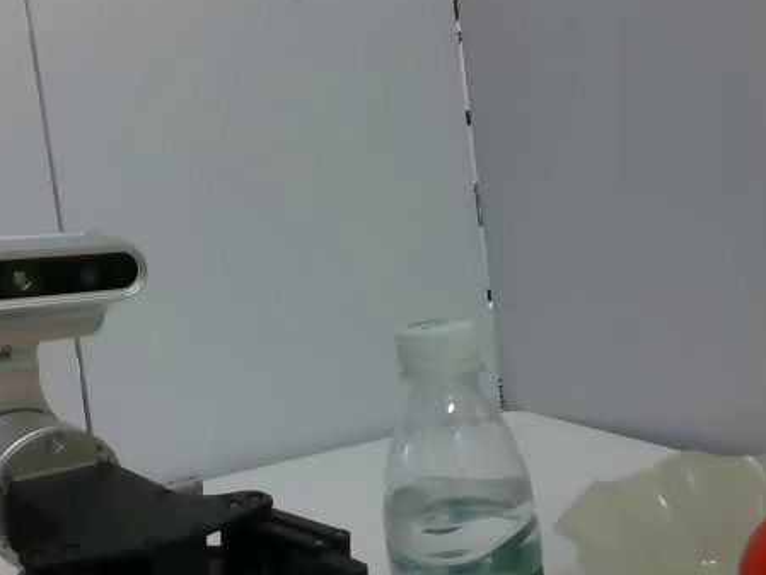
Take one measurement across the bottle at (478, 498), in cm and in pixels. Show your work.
Physical size: about 5.6 cm
Endpoints: (384, 509), (531, 492)
Size in the image = sqrt((531 - 384)^2 + (509 - 492)^2) = 148 px
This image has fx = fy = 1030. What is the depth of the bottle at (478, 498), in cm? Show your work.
Depth = focal length * physical size / size in the image = 1030 * 5.6 / 148 = 39.0 cm
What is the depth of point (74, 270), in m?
0.39
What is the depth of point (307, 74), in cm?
94.5
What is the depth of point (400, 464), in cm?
39.7
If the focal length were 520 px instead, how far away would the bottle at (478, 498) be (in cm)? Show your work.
Depth = focal length * physical size / size in the image = 520 * 5.6 / 148 = 19.7 cm
